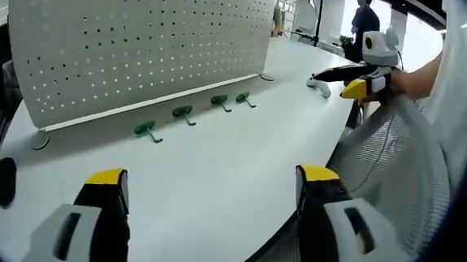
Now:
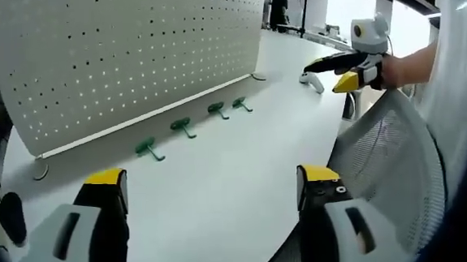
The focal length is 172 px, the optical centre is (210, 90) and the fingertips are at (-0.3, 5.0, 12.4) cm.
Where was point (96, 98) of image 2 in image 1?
[104, 78]
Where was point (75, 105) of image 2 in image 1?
[84, 82]
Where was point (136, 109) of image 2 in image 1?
[141, 94]
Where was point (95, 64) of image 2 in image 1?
[105, 46]
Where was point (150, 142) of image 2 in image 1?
[150, 125]
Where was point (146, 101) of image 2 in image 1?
[152, 87]
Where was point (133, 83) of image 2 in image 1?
[141, 68]
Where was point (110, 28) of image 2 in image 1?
[121, 16]
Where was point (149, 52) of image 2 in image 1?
[159, 41]
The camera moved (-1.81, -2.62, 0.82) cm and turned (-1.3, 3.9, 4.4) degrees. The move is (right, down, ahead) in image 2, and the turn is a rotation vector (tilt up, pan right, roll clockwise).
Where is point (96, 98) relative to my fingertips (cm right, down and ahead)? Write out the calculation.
Same point in image 1: (104, 78)
Lens distortion: too large to triangulate
Depth by eye ≈ 26.7 cm
Right of the camera ≈ -21.2 cm
Down from the camera ≈ 1.6 cm
Offset = (right, down, depth) - fingertips = (-21.2, 1.6, 26.7) - (-0.3, 5.0, 12.4) = (-20.9, -3.4, 14.3) cm
Would the fingertips close on that exact spot? no
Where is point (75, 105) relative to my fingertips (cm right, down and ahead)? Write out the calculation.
Same point in image 1: (84, 82)
Lens distortion: too large to triangulate
Depth by eye ≈ 23.9 cm
Right of the camera ≈ -24.3 cm
Down from the camera ≈ 2.7 cm
Offset = (right, down, depth) - fingertips = (-24.3, 2.7, 23.9) - (-0.3, 5.0, 12.4) = (-24.0, -2.3, 11.5) cm
Would the fingertips close on that exact spot? no
